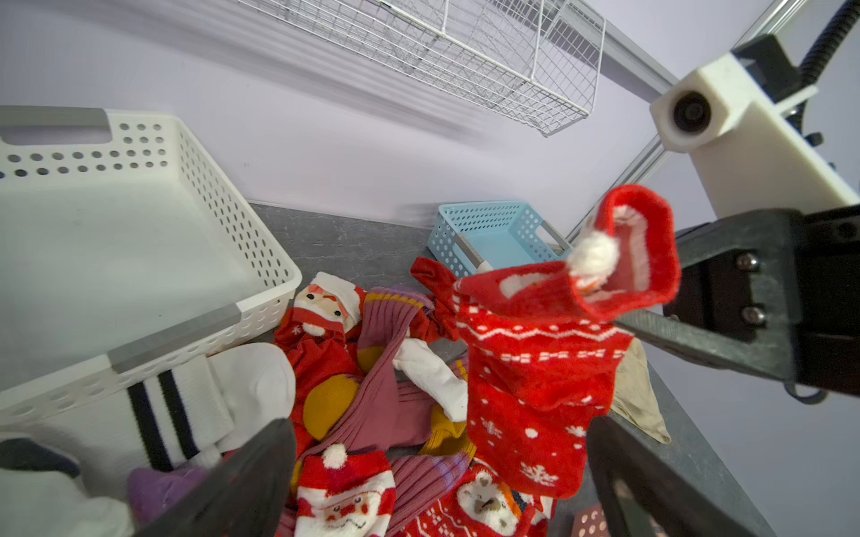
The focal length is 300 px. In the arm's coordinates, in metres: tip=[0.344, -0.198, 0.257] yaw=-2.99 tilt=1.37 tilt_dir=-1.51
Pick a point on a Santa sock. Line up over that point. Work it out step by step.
Santa sock: pixel (347, 495)
Where the gripper would land: below the image
Offset right in the image ≈ 0.017 m
Offset up in the image ≈ 0.037 m
Image right, in the arm's axes = (cos(yaw), sin(yaw)) = (cos(-2.99), sin(-2.99)) = (-0.989, -0.151)
Image up, in the arm's axes = (-sin(yaw), cos(yaw)) = (0.151, -0.989)
Move = offset right × image right + offset up × image up = 0.017 × (-0.989, -0.151) + 0.037 × (0.151, -0.989) = (-0.011, -0.039) m
Target = tip + move = (0.344, -0.198) + (-0.011, -0.039) = (0.333, -0.237) m
Distance to move = √((-0.011)² + (-0.039)²) = 0.041 m
Lined up already (within 0.02 m)? 0.041 ≥ 0.02, so no
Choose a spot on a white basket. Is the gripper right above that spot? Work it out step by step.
White basket: pixel (148, 273)
Where the gripper would land: below the image
Offset right in the image ≈ -0.229 m
Offset up in the image ≈ 0.200 m
Image right, in the arm's axes = (cos(yaw), sin(yaw)) = (cos(-2.99), sin(-2.99)) = (-0.989, -0.151)
Image up, in the arm's axes = (-sin(yaw), cos(yaw)) = (0.151, -0.989)
Move = offset right × image right + offset up × image up = -0.229 × (-0.989, -0.151) + 0.200 × (0.151, -0.989) = (0.257, -0.163) m
Target = tip + move = (0.344, -0.198) + (0.257, -0.163) = (0.601, -0.361) m
Distance to move = √(0.257² + (-0.163)²) = 0.304 m
Lined up (within 0.02 m)? 0.304 ≥ 0.02, so no
